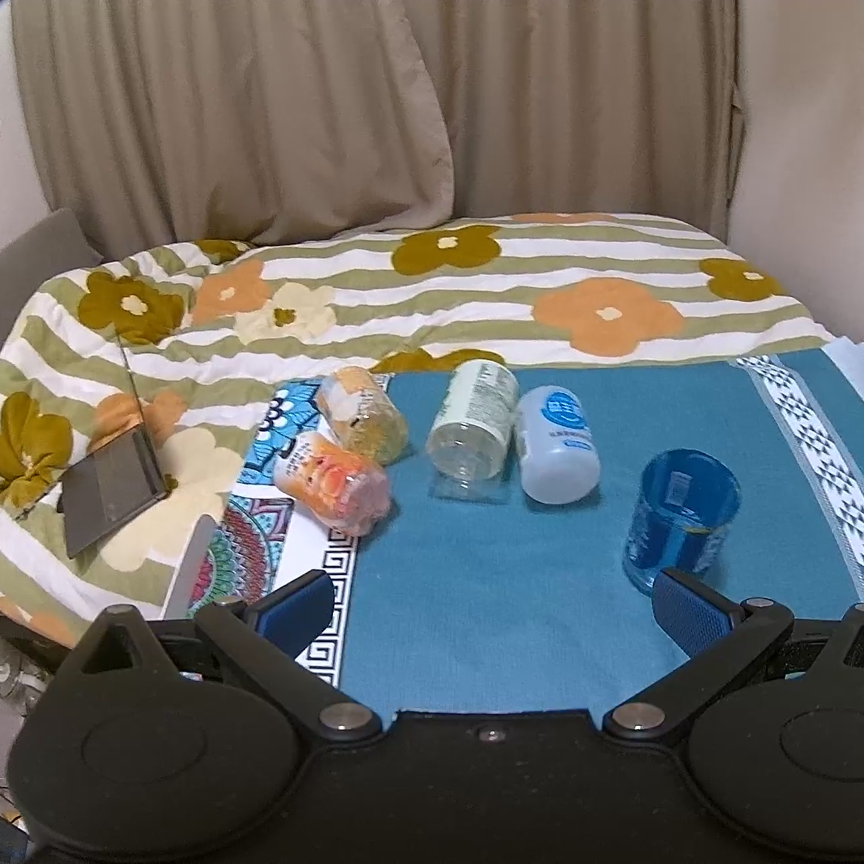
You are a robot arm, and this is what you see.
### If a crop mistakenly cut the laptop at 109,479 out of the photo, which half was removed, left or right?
left

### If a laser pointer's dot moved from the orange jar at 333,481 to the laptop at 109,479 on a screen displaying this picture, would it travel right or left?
left

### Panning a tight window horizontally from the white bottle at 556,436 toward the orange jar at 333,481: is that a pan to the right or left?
left

